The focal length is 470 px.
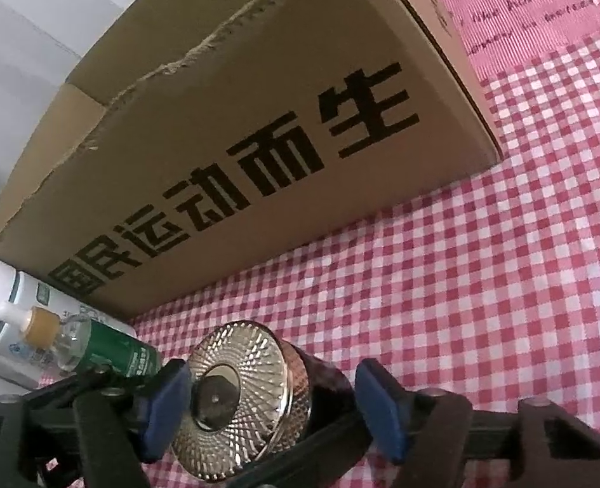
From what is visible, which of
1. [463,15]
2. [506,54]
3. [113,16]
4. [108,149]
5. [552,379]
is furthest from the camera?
[113,16]

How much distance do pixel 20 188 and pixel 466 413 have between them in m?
0.359

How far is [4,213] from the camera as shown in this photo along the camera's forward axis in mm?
311

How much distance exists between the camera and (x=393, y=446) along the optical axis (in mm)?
90

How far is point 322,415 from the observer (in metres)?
0.132

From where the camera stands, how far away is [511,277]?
0.500 ft

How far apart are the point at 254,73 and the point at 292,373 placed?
0.304 ft

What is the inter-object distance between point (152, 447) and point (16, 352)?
19.4 centimetres

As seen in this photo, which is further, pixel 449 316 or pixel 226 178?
pixel 226 178

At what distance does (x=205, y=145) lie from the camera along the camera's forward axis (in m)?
0.173

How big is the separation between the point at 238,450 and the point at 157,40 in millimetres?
352

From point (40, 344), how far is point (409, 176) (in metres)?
0.200

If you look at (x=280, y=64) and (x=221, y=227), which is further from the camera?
(x=221, y=227)

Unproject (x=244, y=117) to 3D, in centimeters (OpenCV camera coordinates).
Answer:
(-1.9, -4.4, 16.1)

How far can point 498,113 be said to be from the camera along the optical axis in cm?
19.1

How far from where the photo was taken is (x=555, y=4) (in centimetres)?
19.4

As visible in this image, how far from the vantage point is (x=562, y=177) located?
0.156 meters

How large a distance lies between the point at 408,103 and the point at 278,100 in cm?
4.4

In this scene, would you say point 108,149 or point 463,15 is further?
point 463,15

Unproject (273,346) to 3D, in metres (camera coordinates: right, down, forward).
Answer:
(-0.008, 0.030, 0.135)

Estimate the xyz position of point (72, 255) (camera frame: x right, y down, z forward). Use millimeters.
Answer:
(-125, 5, 242)

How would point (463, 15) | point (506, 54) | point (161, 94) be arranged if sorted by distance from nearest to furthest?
point (161, 94) < point (506, 54) < point (463, 15)

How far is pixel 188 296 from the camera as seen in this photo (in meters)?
0.278
